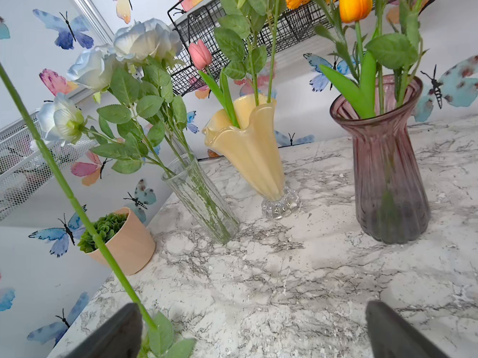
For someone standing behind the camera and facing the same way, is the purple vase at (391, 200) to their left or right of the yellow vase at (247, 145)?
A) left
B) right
B) right
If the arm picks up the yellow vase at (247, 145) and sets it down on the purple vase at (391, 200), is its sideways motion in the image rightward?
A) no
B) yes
B) yes
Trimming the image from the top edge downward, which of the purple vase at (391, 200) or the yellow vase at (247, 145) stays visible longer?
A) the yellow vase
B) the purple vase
B) the purple vase
